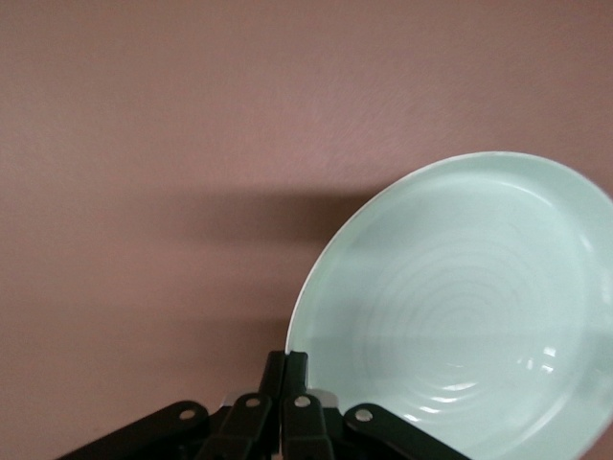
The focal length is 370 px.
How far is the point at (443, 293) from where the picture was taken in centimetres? 18.8
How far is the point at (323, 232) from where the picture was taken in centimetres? 20.9
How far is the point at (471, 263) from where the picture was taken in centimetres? 18.5
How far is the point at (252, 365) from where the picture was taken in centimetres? 22.8
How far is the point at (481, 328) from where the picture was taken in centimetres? 19.5
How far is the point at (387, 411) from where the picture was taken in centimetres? 11.3
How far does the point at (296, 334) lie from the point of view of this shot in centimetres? 16.4
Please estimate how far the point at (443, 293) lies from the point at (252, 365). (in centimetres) 12.2
